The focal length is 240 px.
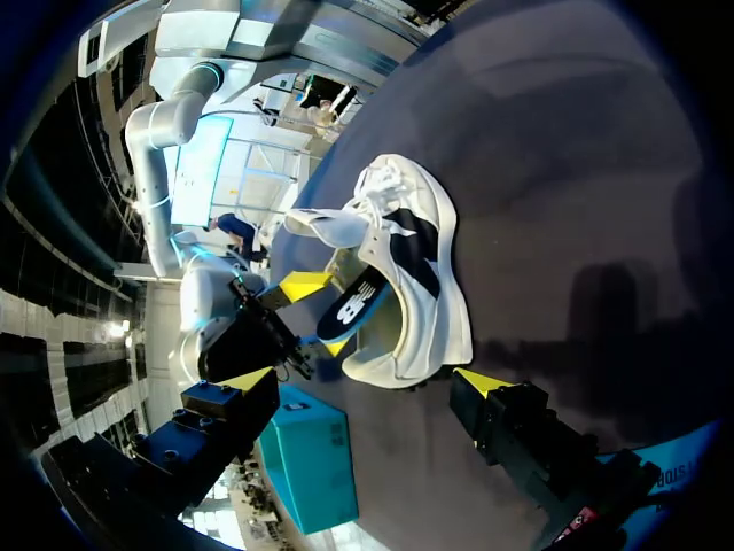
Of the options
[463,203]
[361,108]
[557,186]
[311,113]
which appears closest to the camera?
[557,186]

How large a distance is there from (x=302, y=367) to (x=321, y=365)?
0.962ft

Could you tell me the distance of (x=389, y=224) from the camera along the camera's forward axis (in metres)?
0.234

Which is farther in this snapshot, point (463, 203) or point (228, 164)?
point (228, 164)

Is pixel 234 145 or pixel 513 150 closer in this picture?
pixel 513 150

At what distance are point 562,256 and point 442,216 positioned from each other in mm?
132

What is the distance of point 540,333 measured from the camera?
166 millimetres

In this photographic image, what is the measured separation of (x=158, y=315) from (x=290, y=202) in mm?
6314

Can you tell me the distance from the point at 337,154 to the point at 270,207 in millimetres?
4197

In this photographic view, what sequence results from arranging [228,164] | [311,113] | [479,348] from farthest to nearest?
[228,164]
[311,113]
[479,348]

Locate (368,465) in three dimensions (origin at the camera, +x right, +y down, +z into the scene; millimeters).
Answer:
(7, 336, 350)

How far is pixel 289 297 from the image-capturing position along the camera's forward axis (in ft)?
0.719

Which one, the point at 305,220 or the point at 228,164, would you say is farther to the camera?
the point at 228,164

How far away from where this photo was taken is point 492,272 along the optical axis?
0.214 meters

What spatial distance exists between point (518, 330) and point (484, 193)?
0.467 ft

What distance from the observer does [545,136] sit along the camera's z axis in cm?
15.4

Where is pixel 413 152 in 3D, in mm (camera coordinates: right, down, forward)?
(71, -190, 317)

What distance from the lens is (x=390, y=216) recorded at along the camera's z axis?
242 mm

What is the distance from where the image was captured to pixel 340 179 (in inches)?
20.17

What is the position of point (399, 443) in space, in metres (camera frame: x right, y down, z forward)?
(0.051, 0.237, 0.295)

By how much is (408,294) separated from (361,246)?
59 mm

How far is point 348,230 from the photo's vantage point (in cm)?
21.2

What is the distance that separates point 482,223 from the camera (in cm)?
22.6
